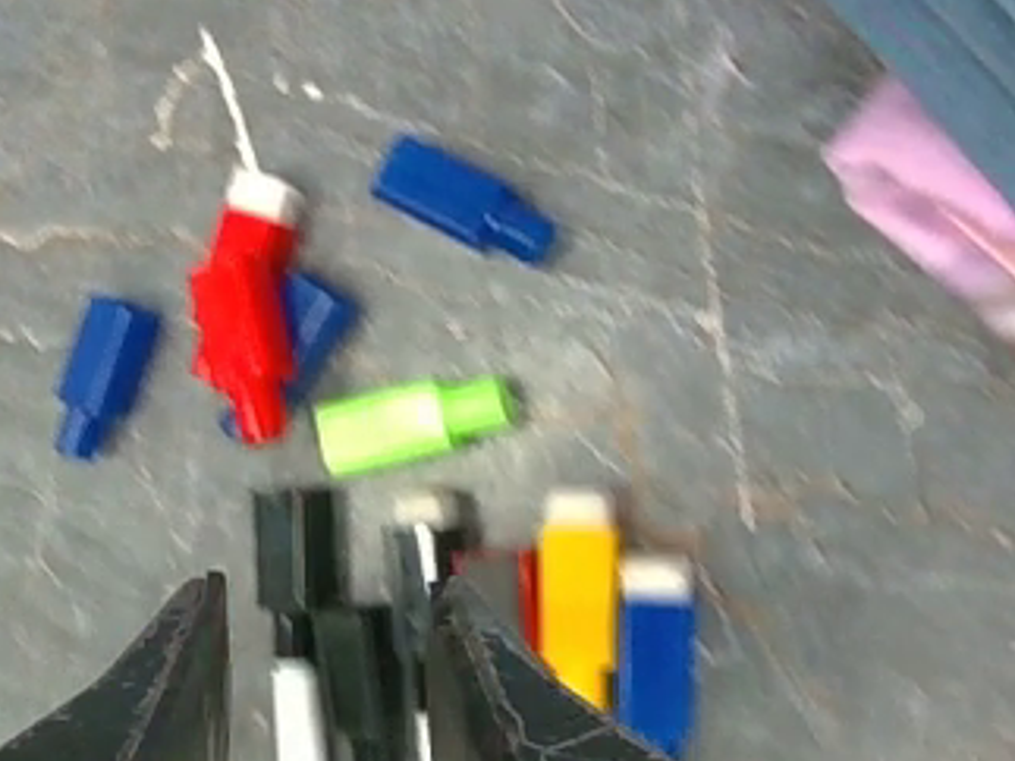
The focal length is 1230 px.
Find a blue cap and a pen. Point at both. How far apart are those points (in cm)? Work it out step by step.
Blue cap: at (102, 382), depth ~ 24.5 cm
Pen: at (296, 545), depth ~ 23.0 cm
Difference across the image ~ 5.1 cm
Depth difference = 24.5 - 23.0 = 1.5 cm
Straight-line distance = sqrt(difference across the image**2 + depth difference**2) = sqrt(5.1**2 + 1.5**2) = 5.3 cm
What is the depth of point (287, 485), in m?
0.243
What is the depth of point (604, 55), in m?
0.218
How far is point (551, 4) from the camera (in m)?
0.222
